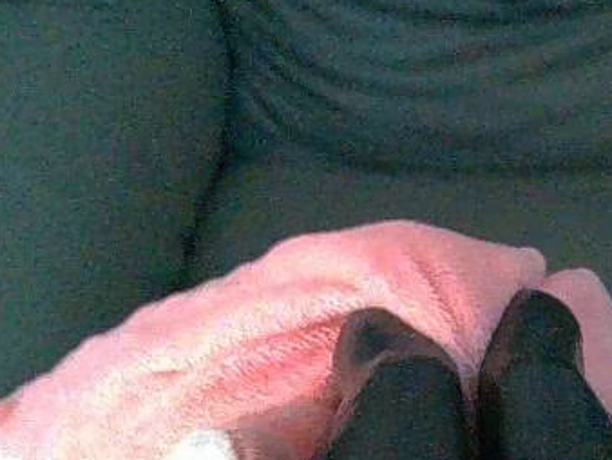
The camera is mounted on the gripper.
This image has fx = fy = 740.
From where this photo was taken, how far away is pixel <71, 370>? Round it.
0.16 metres
From where this photo was taken, how far away is pixel <346, 343>? Round it.
0.09 metres
From where this photo was taken, how far away is pixel <46, 290>? Round it.
0.35 metres
From where this photo was taken, how far away is pixel <259, 408>? Round it.
0.11 metres
